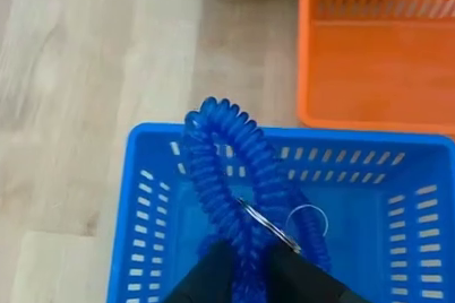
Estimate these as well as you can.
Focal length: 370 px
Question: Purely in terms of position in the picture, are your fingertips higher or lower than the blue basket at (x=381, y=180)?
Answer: lower

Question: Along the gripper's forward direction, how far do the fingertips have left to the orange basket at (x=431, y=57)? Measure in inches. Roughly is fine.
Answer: approx. 6 in

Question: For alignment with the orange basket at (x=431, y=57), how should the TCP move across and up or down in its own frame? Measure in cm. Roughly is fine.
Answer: 13 cm right and 6 cm up

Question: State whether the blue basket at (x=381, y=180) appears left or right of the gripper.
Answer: right

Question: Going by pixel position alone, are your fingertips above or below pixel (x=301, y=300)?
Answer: above

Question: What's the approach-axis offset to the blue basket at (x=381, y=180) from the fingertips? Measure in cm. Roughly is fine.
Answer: approx. 10 cm

